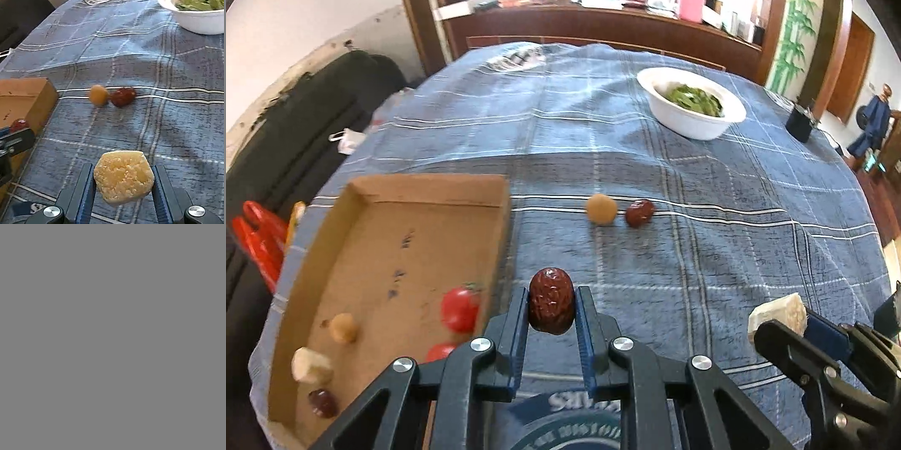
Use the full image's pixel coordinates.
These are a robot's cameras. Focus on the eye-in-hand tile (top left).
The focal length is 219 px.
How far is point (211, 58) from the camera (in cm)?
24.5
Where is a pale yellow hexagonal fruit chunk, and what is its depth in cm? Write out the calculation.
Pixel: (123, 180)
Endpoints: (96, 184), (150, 166)
Span in pixels = sqrt((150 - 96)^2 + (184 - 166)^2) = 57 px
Real span: about 2.8 cm
Depth = focal length * real span / span in pixels = 219 * 2.8 / 57 = 10.8 cm
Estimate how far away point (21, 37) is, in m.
1.15
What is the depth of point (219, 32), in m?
0.27
